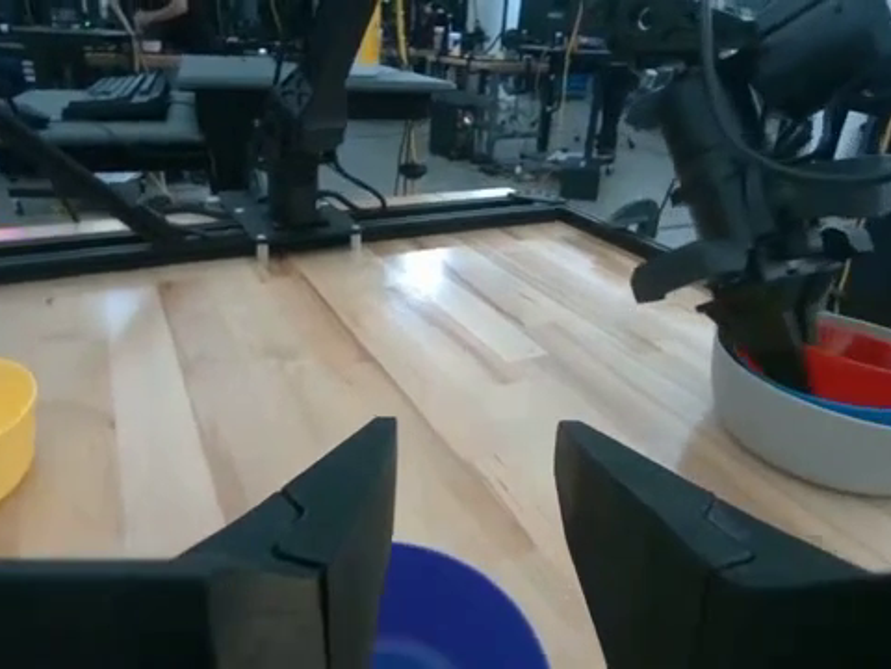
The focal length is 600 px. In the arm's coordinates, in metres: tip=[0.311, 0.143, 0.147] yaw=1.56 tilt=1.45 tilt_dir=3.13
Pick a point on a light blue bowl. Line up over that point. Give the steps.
Light blue bowl: at (862, 407)
Spot straight below the gripper: below the picture
Offset right in the picture ≈ 0.244 m
Offset up in the picture ≈ 0.204 m
Picture right, in the arm's axes = (cos(yaw), sin(yaw)) = (cos(1.56), sin(1.56)) = (0.011, 1.000)
Picture up, in the arm's axes = (-sin(yaw), cos(yaw)) = (-1.000, 0.011)
Move = offset right · picture right + offset up · picture up = 0.244 · (0.011, 1.000) + 0.204 · (-1.000, 0.011) = (-0.201, 0.246) m
Target = tip + move = (0.311, 0.143) + (-0.201, 0.246) = (0.110, 0.389) m
Distance to move = √((-0.201)² + 0.246²) = 0.318 m
Already lined up (within 0.02 m)? 0.318 ≥ 0.02, so no
